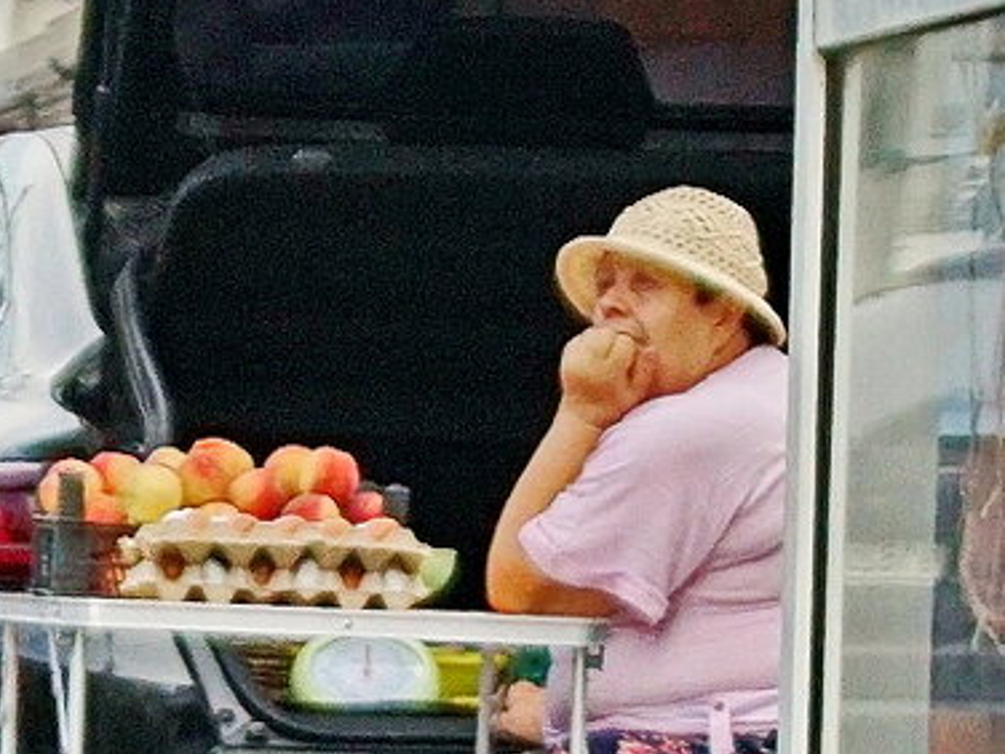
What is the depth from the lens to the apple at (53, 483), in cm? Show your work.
Opposite edges: (36, 495), (105, 495)
Real span across the line of sight ~ 9.2 cm
Apparent span = 105 - 36 = 69 px
Focal length ~ 7710 px
Depth = focal length * real span / apparent span = 7710 * 9.2 / 69 = 1028.0 cm
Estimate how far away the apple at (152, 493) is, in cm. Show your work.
Opposite edges: (149, 459), (149, 524)
Real span across the line of sight ~ 8.8 cm
Apparent span = 524 - 459 = 65 px
Depth = focal length * real span / apparent span = 7710 * 8.8 / 65 = 1043.8 cm
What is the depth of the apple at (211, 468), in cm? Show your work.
Opposite edges: (177, 471), (252, 471)
Real span across the line of sight ~ 10.3 cm
Apparent span = 252 - 177 = 75 px
Depth = focal length * real span / apparent span = 7710 * 10.3 / 75 = 1058.8 cm
